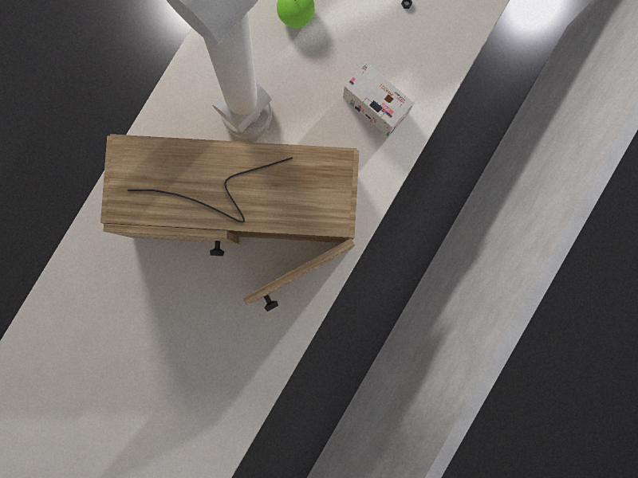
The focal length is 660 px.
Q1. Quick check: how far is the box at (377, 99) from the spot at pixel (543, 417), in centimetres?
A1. 126

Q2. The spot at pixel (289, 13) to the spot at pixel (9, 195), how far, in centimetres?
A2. 124

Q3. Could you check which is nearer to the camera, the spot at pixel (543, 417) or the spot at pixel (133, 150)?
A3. spot at pixel (133, 150)

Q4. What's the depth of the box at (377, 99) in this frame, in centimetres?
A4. 127

